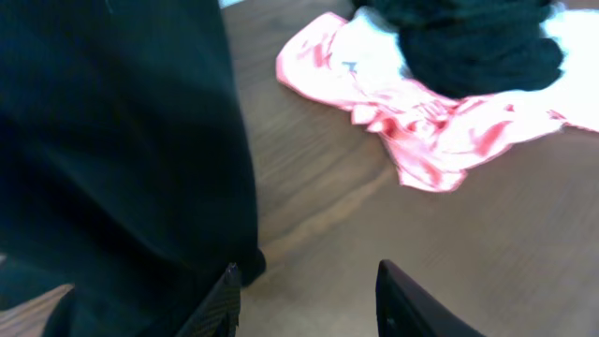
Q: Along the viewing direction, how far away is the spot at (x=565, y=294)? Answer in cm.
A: Around 24.3 cm.
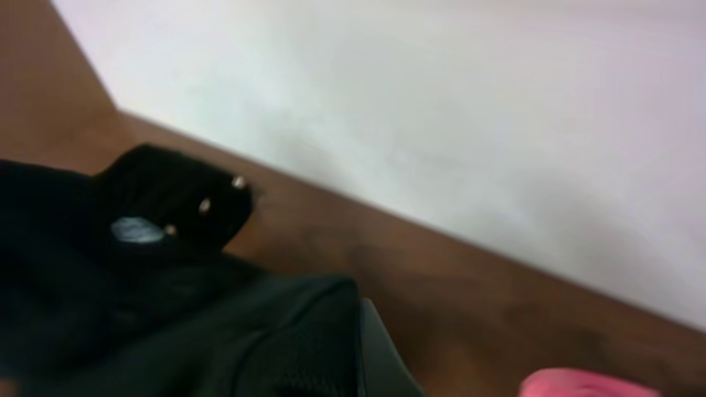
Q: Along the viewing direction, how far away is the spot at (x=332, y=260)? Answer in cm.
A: Around 56.6 cm.
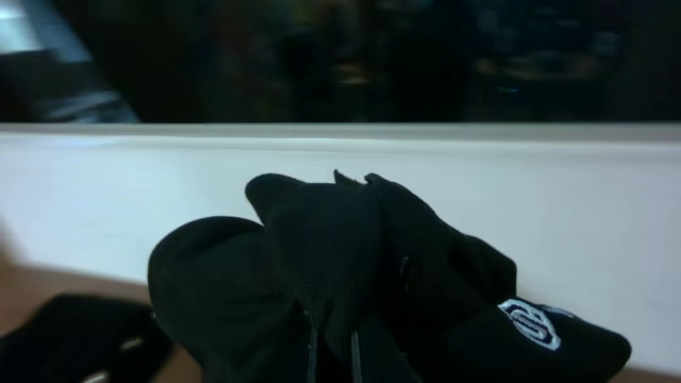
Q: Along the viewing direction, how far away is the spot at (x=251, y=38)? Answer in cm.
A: Around 51.1 cm.
